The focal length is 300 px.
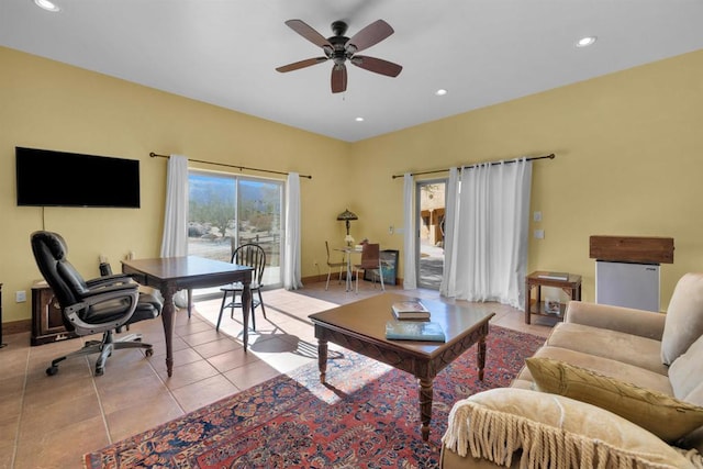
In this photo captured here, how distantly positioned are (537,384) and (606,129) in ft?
12.7

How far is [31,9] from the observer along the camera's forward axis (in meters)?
2.47

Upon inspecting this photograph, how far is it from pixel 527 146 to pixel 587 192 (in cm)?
95

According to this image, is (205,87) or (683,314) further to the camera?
(205,87)

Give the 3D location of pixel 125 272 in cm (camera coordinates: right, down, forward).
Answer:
(-224, 38, 296)

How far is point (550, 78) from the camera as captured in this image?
362 centimetres

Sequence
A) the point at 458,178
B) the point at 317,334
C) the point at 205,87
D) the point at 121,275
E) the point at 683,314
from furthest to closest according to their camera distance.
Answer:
the point at 458,178, the point at 205,87, the point at 121,275, the point at 317,334, the point at 683,314

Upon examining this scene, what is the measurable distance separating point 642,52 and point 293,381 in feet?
15.0

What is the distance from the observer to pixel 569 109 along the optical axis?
3770 millimetres

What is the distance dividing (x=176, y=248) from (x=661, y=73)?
605 centimetres

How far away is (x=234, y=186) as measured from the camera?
487cm

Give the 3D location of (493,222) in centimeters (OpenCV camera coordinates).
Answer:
(208, -18, 437)

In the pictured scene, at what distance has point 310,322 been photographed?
140 inches

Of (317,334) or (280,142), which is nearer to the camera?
(317,334)

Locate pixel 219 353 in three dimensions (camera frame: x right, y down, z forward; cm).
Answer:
(-120, 108, 272)

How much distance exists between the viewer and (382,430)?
1723mm

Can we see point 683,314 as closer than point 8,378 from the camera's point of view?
Yes

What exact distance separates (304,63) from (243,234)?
121 inches

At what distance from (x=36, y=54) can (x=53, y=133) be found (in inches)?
31.5

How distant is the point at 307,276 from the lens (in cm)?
586

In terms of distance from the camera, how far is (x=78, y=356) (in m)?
2.39

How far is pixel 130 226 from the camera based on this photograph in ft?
12.6

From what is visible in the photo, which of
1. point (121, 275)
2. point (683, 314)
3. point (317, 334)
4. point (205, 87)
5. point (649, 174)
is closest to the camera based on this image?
point (683, 314)
